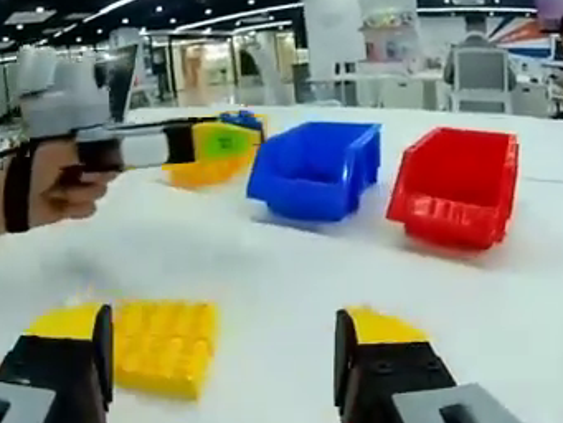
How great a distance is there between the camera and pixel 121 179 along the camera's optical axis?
1.789 feet

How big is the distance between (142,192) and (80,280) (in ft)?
0.756

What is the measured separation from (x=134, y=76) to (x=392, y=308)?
0.675 metres

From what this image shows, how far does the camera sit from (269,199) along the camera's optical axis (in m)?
0.375

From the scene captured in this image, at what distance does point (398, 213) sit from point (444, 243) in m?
0.057

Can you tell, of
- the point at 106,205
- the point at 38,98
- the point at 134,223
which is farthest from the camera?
the point at 106,205

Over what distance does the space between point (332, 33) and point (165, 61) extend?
2.431 meters

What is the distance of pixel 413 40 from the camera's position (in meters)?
3.457

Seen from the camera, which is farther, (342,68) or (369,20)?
(342,68)

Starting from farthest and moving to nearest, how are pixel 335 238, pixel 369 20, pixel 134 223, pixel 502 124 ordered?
pixel 369 20
pixel 502 124
pixel 134 223
pixel 335 238

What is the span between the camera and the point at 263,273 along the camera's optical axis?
29.2 centimetres

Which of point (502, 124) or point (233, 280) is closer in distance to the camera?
point (233, 280)

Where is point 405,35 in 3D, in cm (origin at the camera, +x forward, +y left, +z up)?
(348.2, -151.8, 193.6)

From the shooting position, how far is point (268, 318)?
23.9cm

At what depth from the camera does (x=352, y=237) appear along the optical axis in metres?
0.339

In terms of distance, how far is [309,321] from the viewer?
0.233 meters

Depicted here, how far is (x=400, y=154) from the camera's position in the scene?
588mm

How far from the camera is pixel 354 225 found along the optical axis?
0.362 meters

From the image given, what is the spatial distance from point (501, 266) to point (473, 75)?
2513 millimetres

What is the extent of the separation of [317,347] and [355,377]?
5.35 inches

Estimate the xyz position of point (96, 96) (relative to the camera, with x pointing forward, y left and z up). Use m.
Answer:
(0.236, 0.146, 0.088)

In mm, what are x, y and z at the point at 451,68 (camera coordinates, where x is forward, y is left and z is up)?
(2304, -1364, 1017)

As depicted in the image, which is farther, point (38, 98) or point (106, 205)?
point (106, 205)
